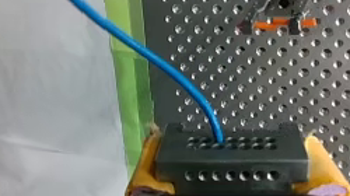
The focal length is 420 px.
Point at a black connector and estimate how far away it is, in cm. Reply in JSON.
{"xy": [234, 165], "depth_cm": 11.0}
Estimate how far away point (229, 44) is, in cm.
40.3
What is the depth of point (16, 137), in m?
0.575
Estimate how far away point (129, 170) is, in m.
0.518
